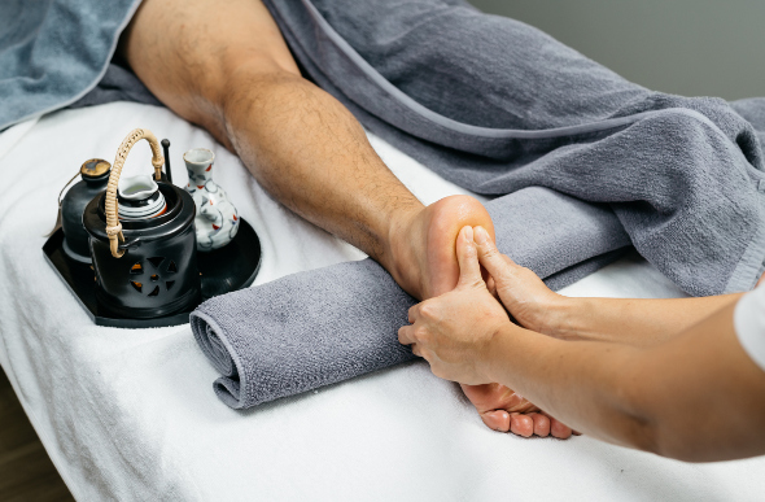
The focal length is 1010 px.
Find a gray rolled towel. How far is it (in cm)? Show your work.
Location: (374, 305)
Opposite edges: (214, 363), (615, 219)
Size in pixels = sqrt((615 - 214)**2 + (363 - 219)**2) = 426 px
Actual size ~ 46.0 cm
Depth = focal length * actual size / size in pixels = 1010 * 46.0 / 426 = 109.1 cm
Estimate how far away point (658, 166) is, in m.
1.195
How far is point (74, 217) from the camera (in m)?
1.155
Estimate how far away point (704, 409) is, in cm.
76.6
